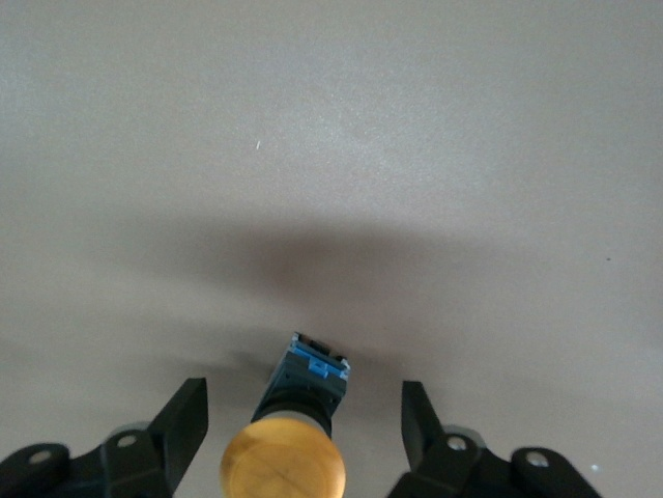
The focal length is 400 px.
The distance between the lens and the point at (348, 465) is 20.2 cm.
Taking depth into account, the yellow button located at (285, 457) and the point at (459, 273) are 11.5 cm apart.
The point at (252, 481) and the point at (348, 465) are 10.3 cm apart.
